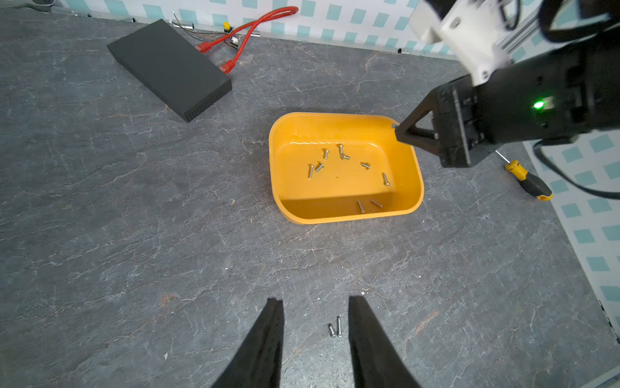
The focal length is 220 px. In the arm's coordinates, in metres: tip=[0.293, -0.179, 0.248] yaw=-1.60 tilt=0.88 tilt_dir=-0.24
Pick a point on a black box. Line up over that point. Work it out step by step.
Black box: at (162, 59)
Spot straight below the gripper: (271, 291)
Offset right in the picture ≈ -0.199 m
Offset up in the picture ≈ 0.324 m
Picture right, in the arm's axes = (cos(yaw), sin(yaw)) = (cos(-1.60), sin(-1.60)) = (-0.029, -1.000)
Picture up, in the arm's axes = (-sin(yaw), cos(yaw)) = (1.000, -0.029)
Move = offset right * picture right + offset up * picture up = -0.199 * (-0.029, -1.000) + 0.324 * (1.000, -0.029) = (0.330, 0.190) m
New position = tip + move = (0.293, -0.179) + (0.330, 0.190) = (0.623, 0.011) m
Distance to move = sqrt(0.330^2 + 0.190^2) = 0.381 m
Already lined up (within 0.02 m)? 0.381 >= 0.02, so no
